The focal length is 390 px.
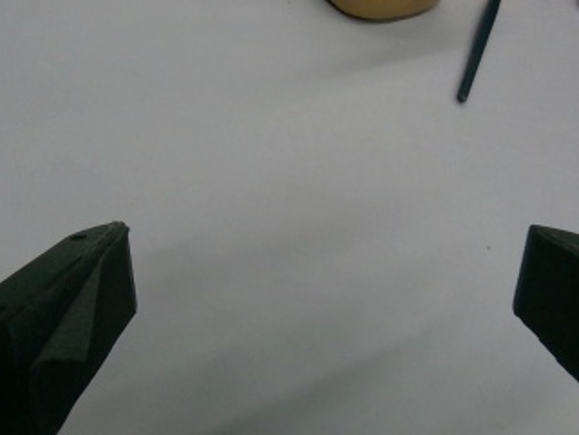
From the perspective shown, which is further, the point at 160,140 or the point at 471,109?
the point at 471,109

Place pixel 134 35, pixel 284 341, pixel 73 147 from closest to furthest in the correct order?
1. pixel 284 341
2. pixel 73 147
3. pixel 134 35

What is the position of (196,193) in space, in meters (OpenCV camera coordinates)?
(-0.035, -0.009, 0.149)

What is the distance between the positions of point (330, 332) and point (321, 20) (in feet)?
0.576

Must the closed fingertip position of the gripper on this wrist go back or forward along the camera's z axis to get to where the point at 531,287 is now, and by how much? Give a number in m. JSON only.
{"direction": "back", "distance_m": 0.027}

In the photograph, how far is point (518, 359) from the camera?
13.1 centimetres

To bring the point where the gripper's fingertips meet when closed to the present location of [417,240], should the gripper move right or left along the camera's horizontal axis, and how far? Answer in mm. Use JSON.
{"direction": "right", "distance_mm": 40}

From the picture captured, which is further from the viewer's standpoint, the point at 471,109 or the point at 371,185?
the point at 471,109

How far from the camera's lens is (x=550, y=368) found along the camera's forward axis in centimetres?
13.1

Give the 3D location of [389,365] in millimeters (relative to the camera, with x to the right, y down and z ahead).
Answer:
(32, 47, 124)

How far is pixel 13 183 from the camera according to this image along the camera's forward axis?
0.141 metres

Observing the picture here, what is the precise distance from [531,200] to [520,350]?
2.73 inches

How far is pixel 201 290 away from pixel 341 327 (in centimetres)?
4.7

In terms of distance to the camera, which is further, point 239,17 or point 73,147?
point 239,17

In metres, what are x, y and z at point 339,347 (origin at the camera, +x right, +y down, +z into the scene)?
(0.016, 0.041, 0.125)

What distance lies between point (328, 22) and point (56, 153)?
0.517 ft

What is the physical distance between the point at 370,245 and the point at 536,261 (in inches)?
2.61

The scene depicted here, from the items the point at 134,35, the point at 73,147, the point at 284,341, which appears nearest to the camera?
the point at 284,341

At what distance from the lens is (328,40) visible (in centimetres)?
21.2

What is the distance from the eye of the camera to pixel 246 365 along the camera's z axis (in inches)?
4.67

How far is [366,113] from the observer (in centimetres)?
18.5

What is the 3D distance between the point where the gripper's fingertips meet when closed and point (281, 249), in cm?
3.0

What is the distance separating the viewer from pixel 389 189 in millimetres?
163

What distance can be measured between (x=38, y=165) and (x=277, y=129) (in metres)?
0.095

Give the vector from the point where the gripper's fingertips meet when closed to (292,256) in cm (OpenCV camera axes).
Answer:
(-0.8, 0.6, 2.7)

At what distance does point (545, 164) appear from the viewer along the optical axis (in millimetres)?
183

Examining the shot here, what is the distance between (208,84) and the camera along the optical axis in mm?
182
